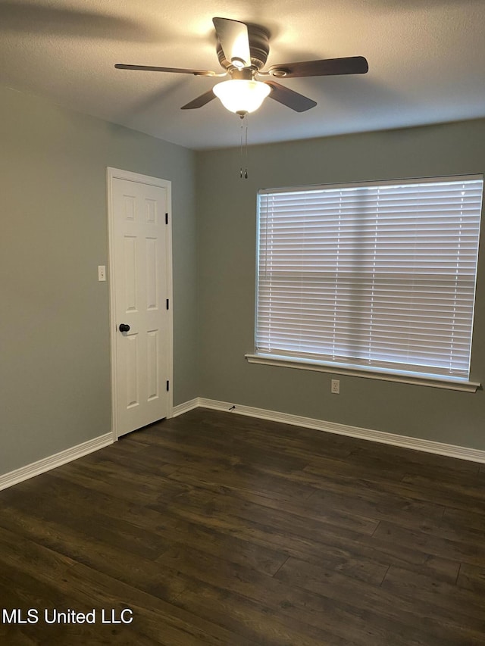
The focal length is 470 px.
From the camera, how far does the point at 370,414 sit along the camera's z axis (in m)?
3.91

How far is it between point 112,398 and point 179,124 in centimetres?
216

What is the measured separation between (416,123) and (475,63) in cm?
110

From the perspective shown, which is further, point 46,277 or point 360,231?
point 360,231

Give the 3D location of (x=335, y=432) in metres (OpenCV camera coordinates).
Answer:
(0.80, 0.95, 4.06)

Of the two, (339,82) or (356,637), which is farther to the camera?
(339,82)

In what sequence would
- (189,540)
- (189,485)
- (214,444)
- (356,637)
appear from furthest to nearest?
(214,444)
(189,485)
(189,540)
(356,637)

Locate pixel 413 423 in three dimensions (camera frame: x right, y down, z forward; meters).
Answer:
(1.35, 0.80, 3.73)

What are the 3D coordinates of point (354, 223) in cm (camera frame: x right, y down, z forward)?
(92, -82, 387)

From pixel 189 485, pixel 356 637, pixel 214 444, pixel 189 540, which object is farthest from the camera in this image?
pixel 214 444

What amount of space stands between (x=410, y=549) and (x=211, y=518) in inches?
42.3

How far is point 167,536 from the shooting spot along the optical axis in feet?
8.22

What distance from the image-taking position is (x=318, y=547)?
95.8 inches

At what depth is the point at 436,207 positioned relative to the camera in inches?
139

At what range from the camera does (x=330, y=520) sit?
269cm

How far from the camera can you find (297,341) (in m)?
4.25

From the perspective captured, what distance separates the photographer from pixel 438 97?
9.33 ft

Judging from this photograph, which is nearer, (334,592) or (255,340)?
(334,592)

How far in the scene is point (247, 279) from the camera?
4.40 m

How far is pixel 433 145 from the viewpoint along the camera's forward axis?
3.48 m

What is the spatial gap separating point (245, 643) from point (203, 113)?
3009 millimetres

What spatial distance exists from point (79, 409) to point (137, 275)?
116cm

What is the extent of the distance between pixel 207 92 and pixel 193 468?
239cm
